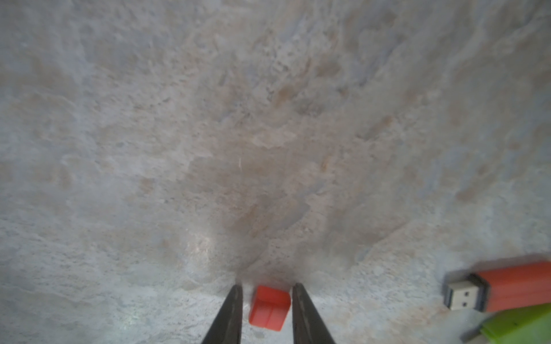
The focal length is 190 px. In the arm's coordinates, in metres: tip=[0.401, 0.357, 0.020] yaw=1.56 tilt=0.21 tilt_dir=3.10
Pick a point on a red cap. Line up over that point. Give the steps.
Red cap: pixel (269, 308)
Where the gripper would land: (268, 292)
Gap right in the image ≈ 0.001 m
Gap up in the image ≈ -0.002 m
Image right, in the arm's axes = (cos(yaw), sin(yaw)) = (cos(1.56), sin(1.56)) = (0.011, 1.000)
Image up, in the arm's axes = (-sin(yaw), cos(yaw)) = (-1.000, 0.011)
Move = gap right × image right + gap up × image up = 0.001 × (0.011, 1.000) + (-0.002) × (-1.000, 0.011) = (0.002, 0.001) m
Goal = tip + move = (0.401, 0.357) + (0.002, 0.001) = (0.403, 0.358) m
Distance to move = √(0.002² + 0.001²) = 0.002 m
Lined up to begin with (within 0.02 m)? 0.002 < 0.02, so yes
